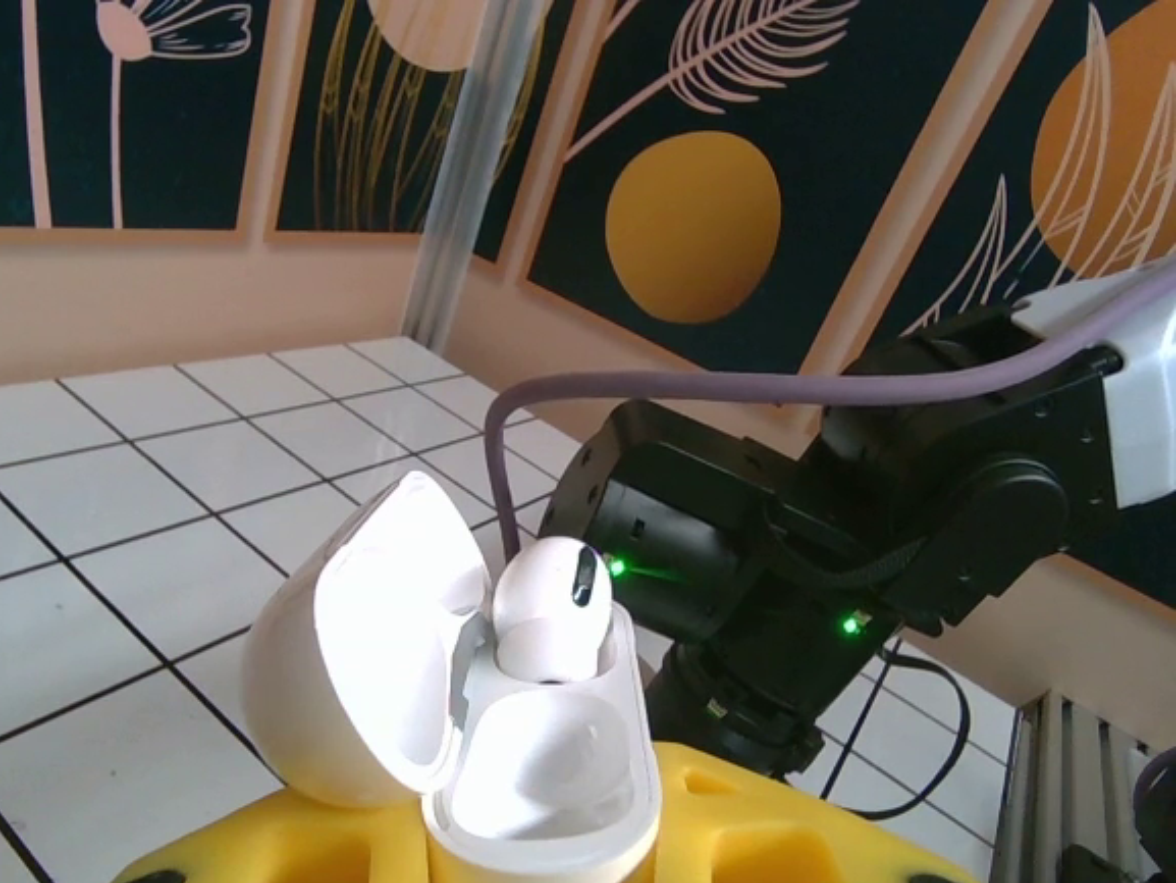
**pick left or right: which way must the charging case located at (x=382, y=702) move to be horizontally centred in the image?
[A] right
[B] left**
A

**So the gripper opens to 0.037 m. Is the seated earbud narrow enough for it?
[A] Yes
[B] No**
A

